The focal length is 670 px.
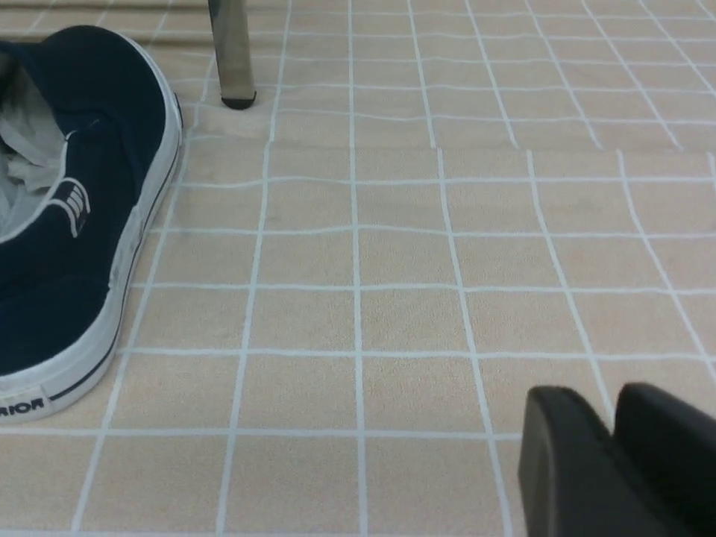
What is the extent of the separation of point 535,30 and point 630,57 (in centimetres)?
7.8

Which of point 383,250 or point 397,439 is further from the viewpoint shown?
point 383,250

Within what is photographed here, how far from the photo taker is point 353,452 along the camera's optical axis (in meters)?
0.258

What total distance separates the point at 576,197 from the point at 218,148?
210 mm

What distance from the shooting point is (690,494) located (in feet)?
0.285

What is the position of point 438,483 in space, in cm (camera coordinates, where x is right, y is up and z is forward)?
(3.0, -8.0, 25.1)

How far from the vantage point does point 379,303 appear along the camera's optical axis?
1.046 ft

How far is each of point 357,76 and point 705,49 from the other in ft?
0.899

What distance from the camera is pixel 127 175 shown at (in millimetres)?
319

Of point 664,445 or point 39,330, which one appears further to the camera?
point 39,330

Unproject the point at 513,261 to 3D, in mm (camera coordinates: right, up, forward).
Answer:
(78, 4, 345)

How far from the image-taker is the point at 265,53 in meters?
0.514

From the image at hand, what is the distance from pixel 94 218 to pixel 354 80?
262 mm

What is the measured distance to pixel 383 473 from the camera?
0.252m

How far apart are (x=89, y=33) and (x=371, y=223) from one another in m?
0.192

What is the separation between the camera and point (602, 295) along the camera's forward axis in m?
0.329

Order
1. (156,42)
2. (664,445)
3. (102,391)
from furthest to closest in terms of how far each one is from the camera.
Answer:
(156,42) → (102,391) → (664,445)

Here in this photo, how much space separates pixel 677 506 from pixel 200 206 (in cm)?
31.4

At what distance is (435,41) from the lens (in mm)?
539

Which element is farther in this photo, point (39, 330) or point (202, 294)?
point (202, 294)

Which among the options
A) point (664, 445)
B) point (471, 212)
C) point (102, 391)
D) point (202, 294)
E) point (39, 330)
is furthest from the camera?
point (471, 212)

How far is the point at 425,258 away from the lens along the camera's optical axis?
0.344m

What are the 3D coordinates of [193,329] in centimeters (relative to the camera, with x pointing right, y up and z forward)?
(-7.4, -2.8, 30.3)
